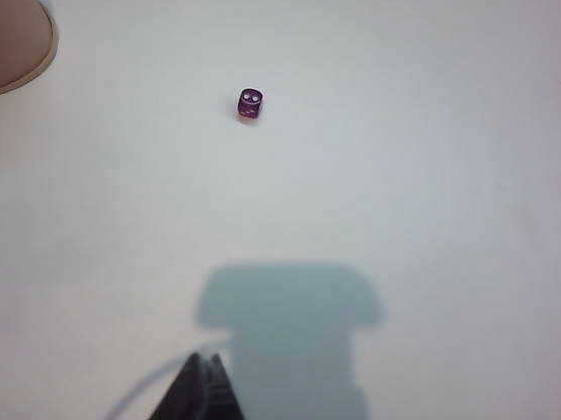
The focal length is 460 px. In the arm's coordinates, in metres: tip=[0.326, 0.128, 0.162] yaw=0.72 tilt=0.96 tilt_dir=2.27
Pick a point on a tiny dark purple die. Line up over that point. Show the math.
Tiny dark purple die: at (249, 101)
Where the gripper would land: (221, 367)
Offset right in the image ≈ 0.010 m
Offset up in the image ≈ 0.134 m
Image right, in the arm's axes = (cos(yaw), sin(yaw)) = (cos(0.72), sin(0.72)) = (0.752, 0.659)
Image up, in the arm's axes = (-sin(yaw), cos(yaw)) = (-0.659, 0.752)
Move = offset right · image right + offset up · image up = 0.010 · (0.752, 0.659) + 0.134 · (-0.659, 0.752) = (-0.081, 0.107) m
New position = tip + move = (0.326, 0.128) + (-0.081, 0.107) = (0.245, 0.235) m
Length of the move = √((-0.081)² + 0.107²) = 0.134 m
Lined up before moving (within 0.02 m)? 0.134 ≥ 0.02, so no
